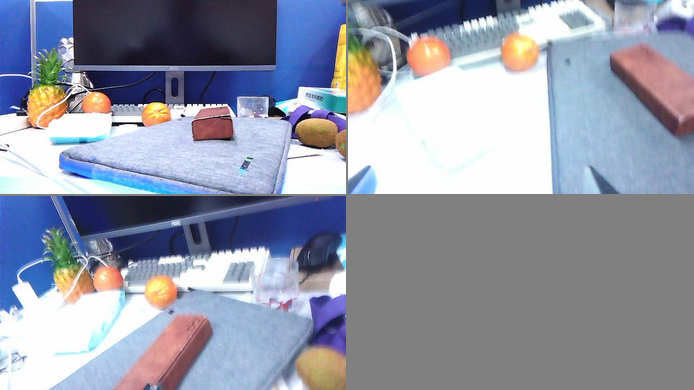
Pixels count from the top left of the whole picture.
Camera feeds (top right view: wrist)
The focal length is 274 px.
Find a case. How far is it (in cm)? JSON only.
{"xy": [654, 85], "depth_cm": 37.1}
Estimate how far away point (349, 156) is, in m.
0.416
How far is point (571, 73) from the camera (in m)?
0.475
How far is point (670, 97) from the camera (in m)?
0.348
